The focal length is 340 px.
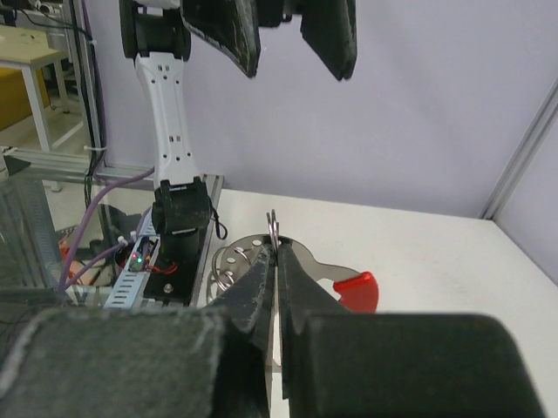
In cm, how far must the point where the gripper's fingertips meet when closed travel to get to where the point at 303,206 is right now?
63.9

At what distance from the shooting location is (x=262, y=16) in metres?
0.204

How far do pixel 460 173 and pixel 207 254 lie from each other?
2.199 feet

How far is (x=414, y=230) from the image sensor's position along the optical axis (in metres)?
0.778

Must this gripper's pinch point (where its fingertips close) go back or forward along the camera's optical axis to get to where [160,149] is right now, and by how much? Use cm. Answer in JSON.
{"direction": "forward", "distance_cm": 32.9}

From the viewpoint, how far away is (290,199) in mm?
803

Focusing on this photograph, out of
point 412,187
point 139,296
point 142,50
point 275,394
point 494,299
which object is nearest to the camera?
point 275,394

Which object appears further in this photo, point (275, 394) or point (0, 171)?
point (0, 171)

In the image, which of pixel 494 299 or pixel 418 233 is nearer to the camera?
pixel 494 299

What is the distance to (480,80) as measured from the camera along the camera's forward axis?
737 mm

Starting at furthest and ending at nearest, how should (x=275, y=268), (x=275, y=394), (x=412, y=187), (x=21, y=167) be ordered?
(x=412, y=187) > (x=21, y=167) > (x=275, y=268) > (x=275, y=394)

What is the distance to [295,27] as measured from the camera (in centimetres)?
66.9

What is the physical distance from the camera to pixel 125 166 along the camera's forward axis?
808mm

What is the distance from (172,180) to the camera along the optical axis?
48.6 centimetres

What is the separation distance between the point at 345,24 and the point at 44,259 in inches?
36.95

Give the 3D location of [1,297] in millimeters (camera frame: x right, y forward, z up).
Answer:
(-456, 549, -141)

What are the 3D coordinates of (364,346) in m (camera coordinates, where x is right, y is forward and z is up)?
(0.008, 0.032, -0.013)

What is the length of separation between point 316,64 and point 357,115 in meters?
0.149

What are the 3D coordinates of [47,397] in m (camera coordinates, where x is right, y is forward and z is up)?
(-0.020, 0.029, -0.016)

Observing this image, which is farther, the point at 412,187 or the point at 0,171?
the point at 412,187

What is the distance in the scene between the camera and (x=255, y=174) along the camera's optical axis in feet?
2.782

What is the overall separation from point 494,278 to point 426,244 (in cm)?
14.2

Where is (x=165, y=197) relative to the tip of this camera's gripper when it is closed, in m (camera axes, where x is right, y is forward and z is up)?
(-0.162, 0.330, 0.038)

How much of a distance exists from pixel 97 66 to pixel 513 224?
1027mm

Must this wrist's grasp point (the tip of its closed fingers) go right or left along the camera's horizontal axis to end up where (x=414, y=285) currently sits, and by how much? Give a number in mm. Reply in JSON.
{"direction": "right", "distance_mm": 246}

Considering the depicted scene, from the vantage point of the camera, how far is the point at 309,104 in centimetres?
75.7

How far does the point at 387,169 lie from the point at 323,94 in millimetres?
256
